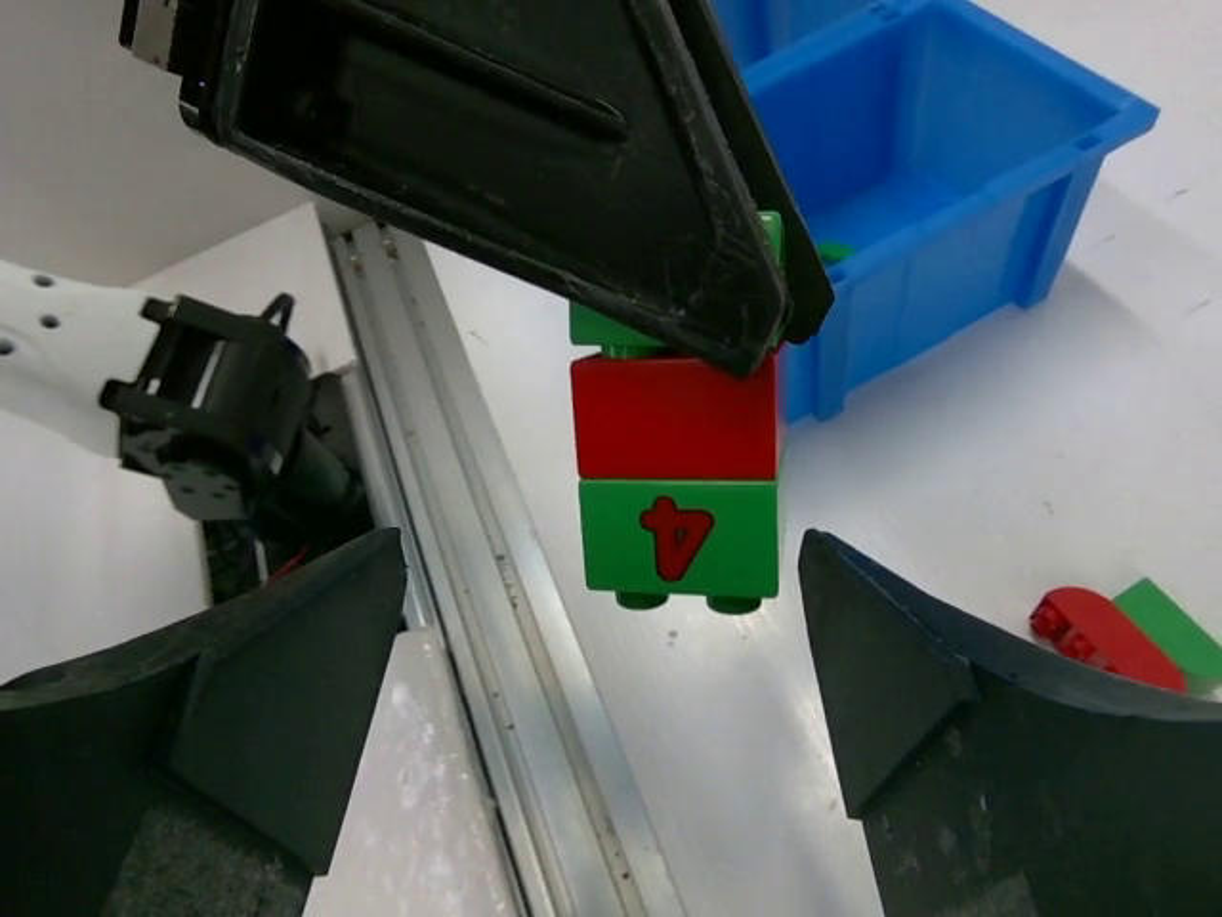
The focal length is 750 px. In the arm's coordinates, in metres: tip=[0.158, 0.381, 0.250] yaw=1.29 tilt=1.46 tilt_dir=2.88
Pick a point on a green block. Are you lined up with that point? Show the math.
Green block: pixel (655, 535)
Where the gripper would land if lowered straight down: (729, 773)
Offset right in the image ≈ 0.016 m (measured parallel to the ground, though from here the point appears left of the landing spot)
Offset up in the image ≈ -0.010 m (measured parallel to the ground, though from here the point appears above the landing spot)
Image right, in the arm's axes = (cos(yaw), sin(yaw)) = (cos(1.29), sin(1.29)) = (0.277, 0.961)
Image up, in the arm's axes = (-sin(yaw), cos(yaw)) = (-0.961, 0.277)
Move = offset right × image right + offset up × image up = 0.016 × (0.277, 0.961) + (-0.010) × (-0.961, 0.277) = (0.014, 0.013) m
Goal = tip + move = (0.158, 0.381) + (0.014, 0.013) = (0.172, 0.394) m
Distance to move = √(0.014² + 0.013²) = 0.019 m
Lined up (within 0.02 m)? 0.019 < 0.02, so yes
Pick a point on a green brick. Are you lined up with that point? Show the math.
Green brick: pixel (592, 329)
Where the gripper would land if lowered straight down: (729, 773)
Offset right in the image ≈ 0.011 m (measured parallel to the ground, though from here the point appears left of the landing spot)
Offset up in the image ≈ 0.015 m
Image right, in the arm's axes = (cos(yaw), sin(yaw)) = (cos(1.29), sin(1.29)) = (0.277, 0.961)
Image up, in the arm's axes = (-sin(yaw), cos(yaw)) = (-0.961, 0.277)
Move = offset right × image right + offset up × image up = 0.011 × (0.277, 0.961) + 0.015 × (-0.961, 0.277) = (-0.011, 0.015) m
Goal = tip + move = (0.158, 0.381) + (-0.011, 0.015) = (0.147, 0.396) m
Distance to move = √((-0.011)² + 0.015²) = 0.019 m
Lined up (within 0.02 m)? 0.019 < 0.02, so yes
